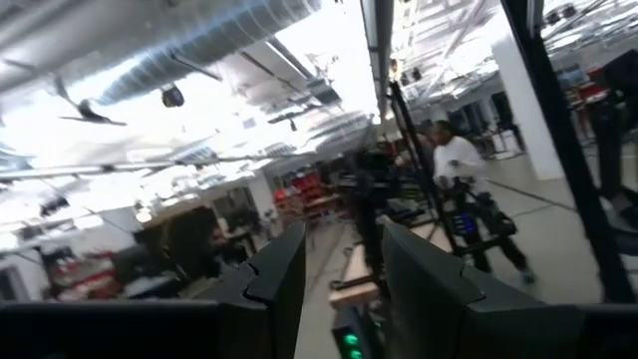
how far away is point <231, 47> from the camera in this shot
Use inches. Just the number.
94.7

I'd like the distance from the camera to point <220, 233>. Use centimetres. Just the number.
587.4

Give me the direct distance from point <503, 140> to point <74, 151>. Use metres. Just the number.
5.978

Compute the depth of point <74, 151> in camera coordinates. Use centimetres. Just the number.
344.7

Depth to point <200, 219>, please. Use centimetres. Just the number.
572.6

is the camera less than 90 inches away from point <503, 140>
no

